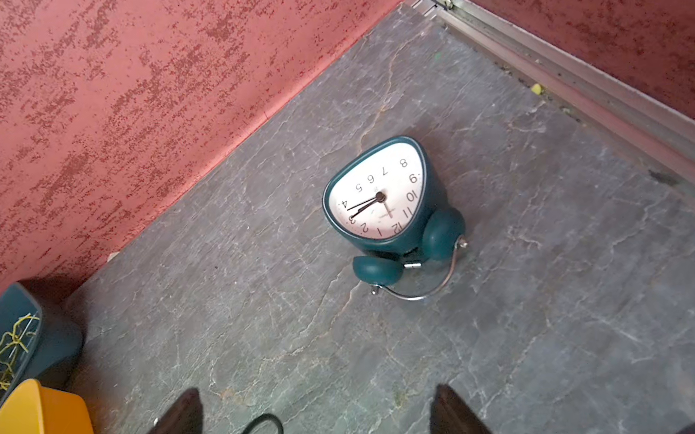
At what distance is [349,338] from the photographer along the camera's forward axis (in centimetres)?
27.7

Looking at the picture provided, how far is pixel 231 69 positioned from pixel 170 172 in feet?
0.58

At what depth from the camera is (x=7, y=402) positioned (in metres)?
0.37

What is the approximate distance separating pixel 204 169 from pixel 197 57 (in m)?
0.17

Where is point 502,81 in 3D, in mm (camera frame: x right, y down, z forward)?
(131, -110, 313)

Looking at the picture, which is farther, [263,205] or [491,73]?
[263,205]

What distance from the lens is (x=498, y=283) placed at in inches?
9.63

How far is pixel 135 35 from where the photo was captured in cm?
37.1

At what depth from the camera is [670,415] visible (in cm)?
18.4

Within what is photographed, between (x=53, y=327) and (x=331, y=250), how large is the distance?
0.40m

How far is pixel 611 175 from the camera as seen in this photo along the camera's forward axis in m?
0.24

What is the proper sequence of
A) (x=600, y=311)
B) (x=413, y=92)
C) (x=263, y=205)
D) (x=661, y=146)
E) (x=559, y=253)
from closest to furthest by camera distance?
(x=600, y=311) → (x=559, y=253) → (x=661, y=146) → (x=413, y=92) → (x=263, y=205)

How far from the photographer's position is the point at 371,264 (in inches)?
9.54

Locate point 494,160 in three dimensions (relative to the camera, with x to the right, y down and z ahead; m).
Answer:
(0.113, -0.042, 0.284)

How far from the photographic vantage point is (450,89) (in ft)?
1.11

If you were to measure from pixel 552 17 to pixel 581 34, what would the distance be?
33 mm

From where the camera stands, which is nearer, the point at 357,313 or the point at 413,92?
the point at 357,313

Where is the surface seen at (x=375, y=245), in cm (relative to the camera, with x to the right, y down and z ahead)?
(1.8, 1.8, 24.0)

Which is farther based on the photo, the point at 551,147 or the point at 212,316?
the point at 212,316

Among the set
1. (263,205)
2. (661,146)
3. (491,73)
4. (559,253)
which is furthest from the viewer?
(263,205)

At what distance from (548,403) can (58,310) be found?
23.07 inches

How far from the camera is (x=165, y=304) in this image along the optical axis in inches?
16.12

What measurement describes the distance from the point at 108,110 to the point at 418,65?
0.38 m
